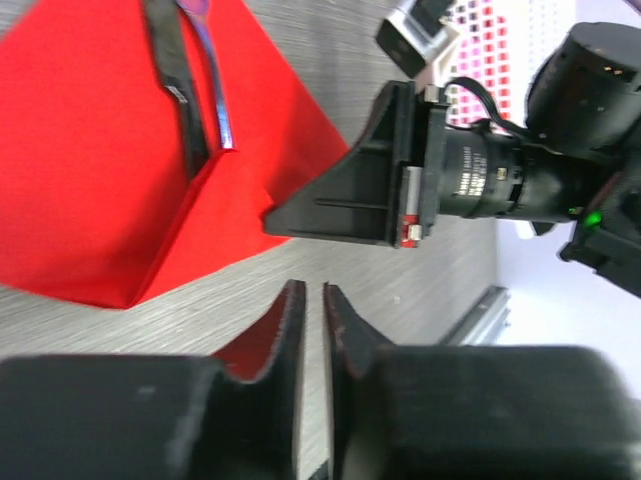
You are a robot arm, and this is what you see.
(1) Please report the distance between the lens and point x=357, y=303. Round it.
Solution: 36 cm.
(2) Figure out whether point x=102, y=51 or point x=240, y=294 is nearer the camera.
Solution: Point x=102, y=51.
(3) How far does the camera sit from point x=374, y=137? Round it.
Solution: 24 cm.
